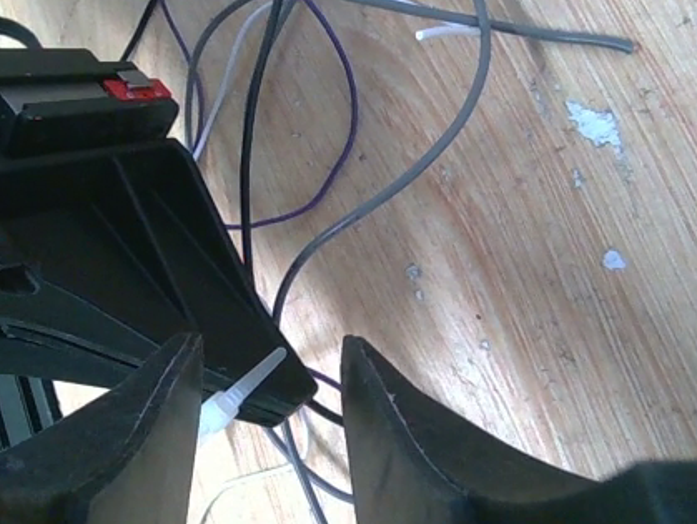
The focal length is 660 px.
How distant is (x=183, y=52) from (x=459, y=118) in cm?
11.7

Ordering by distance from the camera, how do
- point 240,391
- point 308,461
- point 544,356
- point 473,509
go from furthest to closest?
1. point 308,461
2. point 544,356
3. point 240,391
4. point 473,509

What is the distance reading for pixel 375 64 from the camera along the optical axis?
0.677ft

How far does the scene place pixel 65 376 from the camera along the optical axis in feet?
0.502

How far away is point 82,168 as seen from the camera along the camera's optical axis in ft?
0.499

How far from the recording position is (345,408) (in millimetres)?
140

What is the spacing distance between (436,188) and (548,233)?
0.114 feet

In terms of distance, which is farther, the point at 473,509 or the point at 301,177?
the point at 301,177

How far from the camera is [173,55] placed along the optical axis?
251 mm

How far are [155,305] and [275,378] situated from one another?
35 millimetres

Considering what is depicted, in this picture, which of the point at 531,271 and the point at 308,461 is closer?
the point at 531,271

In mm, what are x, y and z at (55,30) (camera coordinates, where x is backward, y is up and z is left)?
(-289, 106, 134)

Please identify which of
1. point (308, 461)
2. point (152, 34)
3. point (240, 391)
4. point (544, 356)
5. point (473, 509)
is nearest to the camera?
point (473, 509)

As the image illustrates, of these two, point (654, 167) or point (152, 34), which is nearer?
point (654, 167)

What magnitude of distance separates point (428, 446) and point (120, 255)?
0.335 feet

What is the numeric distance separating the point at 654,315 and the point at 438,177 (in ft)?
0.224

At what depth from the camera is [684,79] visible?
0.164 meters

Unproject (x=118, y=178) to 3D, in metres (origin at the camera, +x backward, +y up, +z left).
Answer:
(-0.160, 0.021, 0.058)

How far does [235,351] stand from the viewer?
161 mm

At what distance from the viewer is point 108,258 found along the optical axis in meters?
0.154

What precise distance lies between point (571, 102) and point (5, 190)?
14.2cm

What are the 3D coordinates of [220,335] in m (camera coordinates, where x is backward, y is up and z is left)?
(-0.162, -0.018, 0.032)

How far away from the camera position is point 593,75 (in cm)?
17.4
